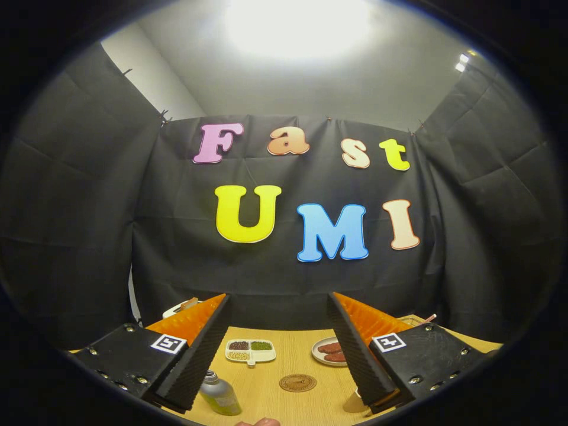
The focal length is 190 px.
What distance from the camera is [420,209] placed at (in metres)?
0.898

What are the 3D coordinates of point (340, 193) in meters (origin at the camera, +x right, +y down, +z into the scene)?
(0.280, -0.111, 0.932)

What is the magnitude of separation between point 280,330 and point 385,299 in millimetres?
520

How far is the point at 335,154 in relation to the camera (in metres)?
1.015

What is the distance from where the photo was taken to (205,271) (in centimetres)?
77.7

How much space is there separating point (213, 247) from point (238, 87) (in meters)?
2.025

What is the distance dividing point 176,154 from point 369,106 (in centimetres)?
200.1

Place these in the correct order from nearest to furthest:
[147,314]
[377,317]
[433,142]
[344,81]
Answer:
[377,317] < [147,314] < [433,142] < [344,81]

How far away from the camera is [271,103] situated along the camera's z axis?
1.906 meters

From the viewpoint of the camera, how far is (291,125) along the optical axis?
3.589 ft

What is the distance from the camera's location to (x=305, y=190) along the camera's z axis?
930mm

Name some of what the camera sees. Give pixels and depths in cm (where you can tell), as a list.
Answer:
- small bottle [220, 393]
- wooden table [304, 361]: 40.9 cm
- round brown coaster [297, 383]
- white divided dish [250, 351]: 45.8 cm
- cup [354, 404]

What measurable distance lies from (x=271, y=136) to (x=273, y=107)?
1.292 metres

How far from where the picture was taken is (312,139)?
1.049m

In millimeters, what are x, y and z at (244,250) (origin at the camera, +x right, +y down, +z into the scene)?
(-173, 186, 815)

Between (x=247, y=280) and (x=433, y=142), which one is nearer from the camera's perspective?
(x=247, y=280)

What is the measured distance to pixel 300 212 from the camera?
888mm

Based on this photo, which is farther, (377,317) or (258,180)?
(258,180)
